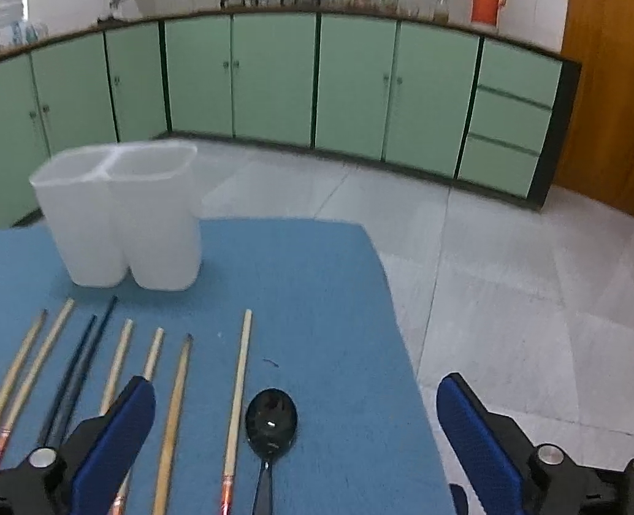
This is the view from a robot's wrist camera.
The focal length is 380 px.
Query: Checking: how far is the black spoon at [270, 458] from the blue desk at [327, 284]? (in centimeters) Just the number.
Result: 18.3
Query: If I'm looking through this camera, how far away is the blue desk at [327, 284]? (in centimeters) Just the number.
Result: 36.1
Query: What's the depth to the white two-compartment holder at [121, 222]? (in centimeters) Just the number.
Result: 28.8
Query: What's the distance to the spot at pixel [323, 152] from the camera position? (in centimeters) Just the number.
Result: 190.7
